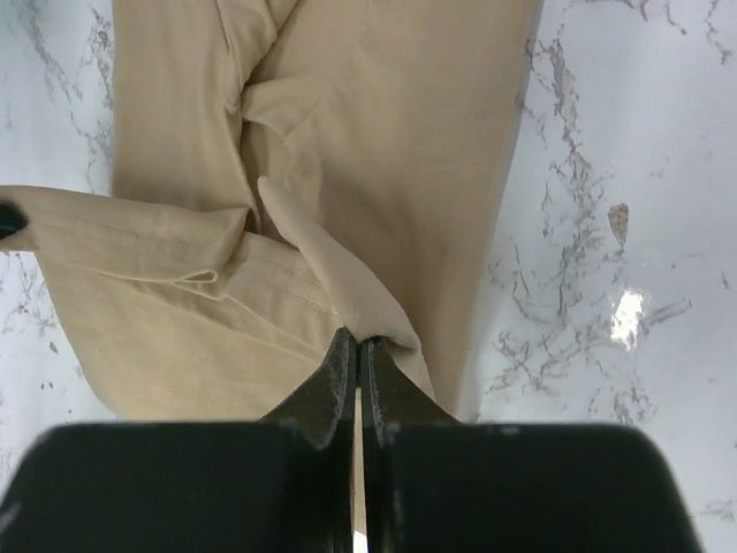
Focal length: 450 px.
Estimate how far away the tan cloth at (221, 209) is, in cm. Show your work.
Physical size ~ 22.6 cm
Opposite edges: (24, 209), (494, 209)
Size in pixels = 494 - 24 = 470 px
Distance from the camera = focal length * physical size / size in pixels = 450 * 22.6 / 470 = 21.6 cm
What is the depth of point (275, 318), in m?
0.192
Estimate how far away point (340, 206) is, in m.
0.214
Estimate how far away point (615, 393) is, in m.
0.182
